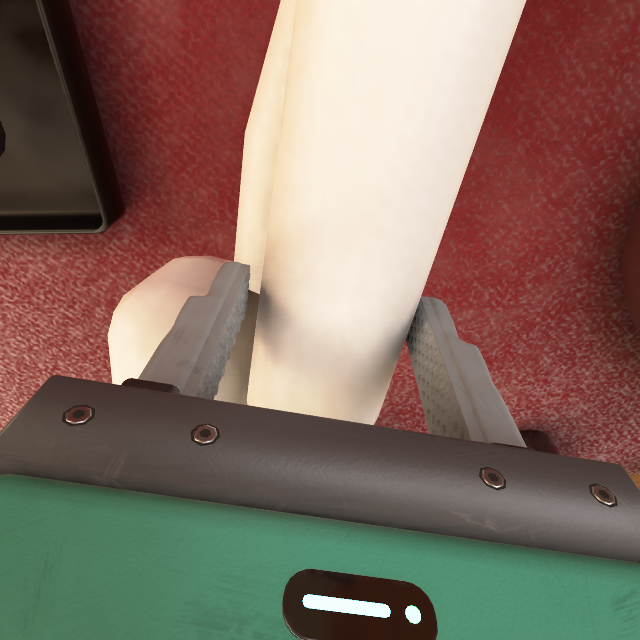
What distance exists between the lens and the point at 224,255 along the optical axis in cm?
40.3

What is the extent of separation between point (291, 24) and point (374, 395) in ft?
0.431

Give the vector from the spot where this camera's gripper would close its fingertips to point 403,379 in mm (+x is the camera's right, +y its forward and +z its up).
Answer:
(90, 311, -74)

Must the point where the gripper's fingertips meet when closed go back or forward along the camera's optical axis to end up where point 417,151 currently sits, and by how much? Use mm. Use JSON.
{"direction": "back", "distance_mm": 55}

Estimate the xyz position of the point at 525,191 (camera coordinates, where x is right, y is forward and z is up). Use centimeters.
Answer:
(17.6, 36.1, 11.0)

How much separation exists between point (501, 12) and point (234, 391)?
17.2 cm

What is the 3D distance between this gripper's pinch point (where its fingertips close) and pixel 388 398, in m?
0.350

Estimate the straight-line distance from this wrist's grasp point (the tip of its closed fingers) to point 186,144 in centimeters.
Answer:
26.0

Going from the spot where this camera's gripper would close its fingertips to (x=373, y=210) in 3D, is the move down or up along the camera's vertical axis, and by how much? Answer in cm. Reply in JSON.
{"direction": "up", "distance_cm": 2.4}

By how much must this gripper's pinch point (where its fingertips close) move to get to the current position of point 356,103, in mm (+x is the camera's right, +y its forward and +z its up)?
(5, -60, 47)

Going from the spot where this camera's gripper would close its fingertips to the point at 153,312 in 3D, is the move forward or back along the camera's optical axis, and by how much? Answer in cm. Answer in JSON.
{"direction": "forward", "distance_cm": 2.6}

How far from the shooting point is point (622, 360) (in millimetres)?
451

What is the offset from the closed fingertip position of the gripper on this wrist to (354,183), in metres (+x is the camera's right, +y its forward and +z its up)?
(0.005, -0.050, 0.030)

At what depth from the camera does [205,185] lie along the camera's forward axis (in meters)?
0.368

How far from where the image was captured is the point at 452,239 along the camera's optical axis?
15.19 inches

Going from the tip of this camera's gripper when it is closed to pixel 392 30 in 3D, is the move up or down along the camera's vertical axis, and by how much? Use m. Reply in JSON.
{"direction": "up", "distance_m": 0.059}

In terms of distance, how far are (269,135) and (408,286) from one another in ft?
0.251

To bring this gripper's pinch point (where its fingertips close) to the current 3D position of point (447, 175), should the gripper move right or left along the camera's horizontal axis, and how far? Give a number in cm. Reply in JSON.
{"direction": "right", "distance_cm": 3.1}

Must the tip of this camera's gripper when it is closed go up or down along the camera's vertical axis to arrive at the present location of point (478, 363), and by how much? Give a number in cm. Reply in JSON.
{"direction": "down", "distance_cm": 2.0}

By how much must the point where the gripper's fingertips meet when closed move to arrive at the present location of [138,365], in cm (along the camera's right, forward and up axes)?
(-8.8, 2.8, -2.8)
